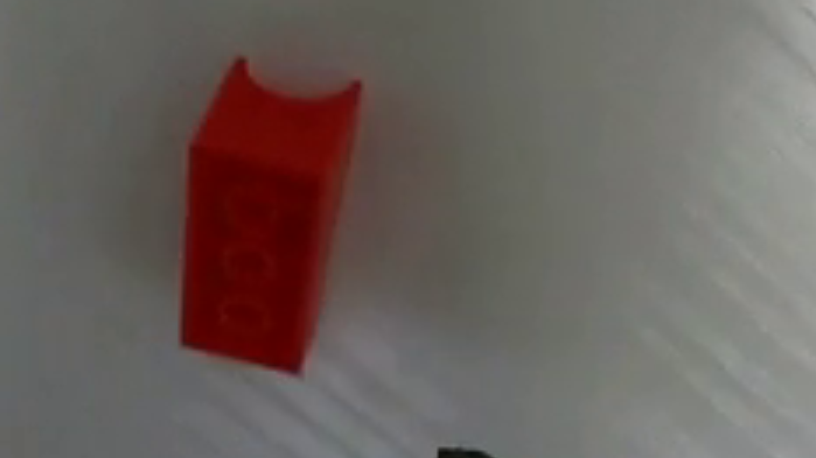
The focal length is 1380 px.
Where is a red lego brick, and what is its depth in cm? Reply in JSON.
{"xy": [271, 152], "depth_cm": 15.3}
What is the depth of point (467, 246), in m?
0.17
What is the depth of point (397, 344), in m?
0.17
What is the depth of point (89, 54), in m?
0.17
